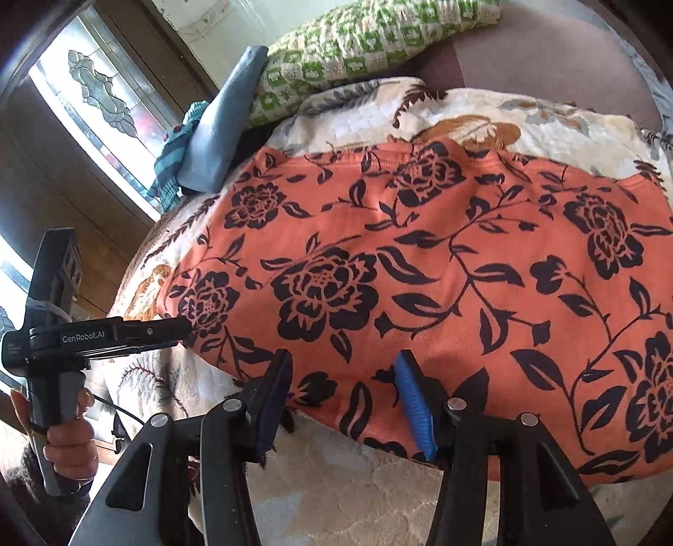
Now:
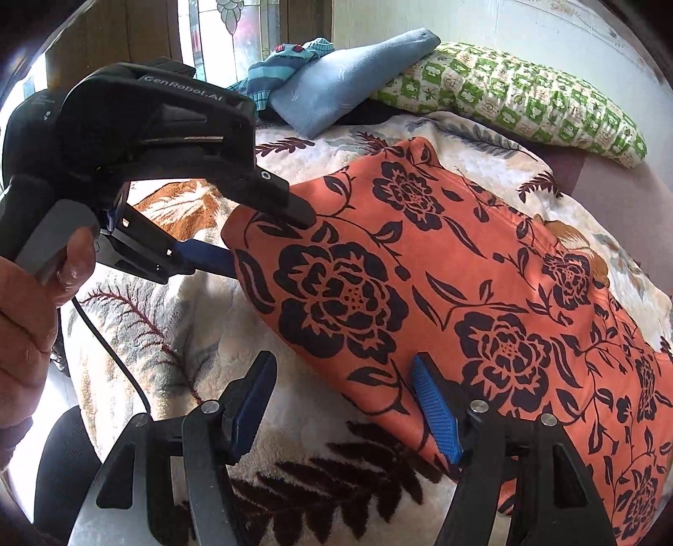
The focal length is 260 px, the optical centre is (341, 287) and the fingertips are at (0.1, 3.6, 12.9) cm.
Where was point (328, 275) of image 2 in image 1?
[196, 303]
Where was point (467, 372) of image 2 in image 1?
[283, 313]
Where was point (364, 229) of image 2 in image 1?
[216, 258]
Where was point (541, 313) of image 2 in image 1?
[384, 228]
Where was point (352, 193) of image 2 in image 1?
[210, 237]
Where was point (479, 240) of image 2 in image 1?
[315, 202]
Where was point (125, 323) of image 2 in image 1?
[142, 379]
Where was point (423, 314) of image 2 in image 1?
[250, 290]
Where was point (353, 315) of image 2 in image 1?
[209, 316]
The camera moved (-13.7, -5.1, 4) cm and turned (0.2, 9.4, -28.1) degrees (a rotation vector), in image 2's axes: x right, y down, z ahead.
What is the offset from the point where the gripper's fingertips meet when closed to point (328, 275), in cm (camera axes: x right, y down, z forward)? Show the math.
In image 1: (196, 303)
Lens distortion: too large to triangulate
Depth: about 14.2 cm
Right of the camera = (x - centre x) * depth / focal length = (328 - 341) * 14.2 / 260 = -0.7 cm
Down from the camera = (y - centre y) * depth / focal length = (275 - 287) * 14.2 / 260 = -0.7 cm
From the fingertips = (right, down, depth) - fingertips = (-0.7, -0.7, 14.2) - (0.1, 3.6, 12.9) = (-0.8, -4.3, 1.3) cm
Is that point where the fingertips would close? no
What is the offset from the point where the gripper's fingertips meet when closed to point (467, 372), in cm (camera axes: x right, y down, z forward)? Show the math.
In image 1: (283, 313)
Lens distortion: too large to triangulate
Depth: about 12.5 cm
Right of the camera: about 7.0 cm
Down from the camera: about 4.7 cm
From the fingertips = (right, down, depth) - fingertips = (7.0, 4.7, 12.5) - (0.1, 3.6, 12.9) = (6.9, 1.1, -0.4) cm
Is that point where the fingertips would close? no
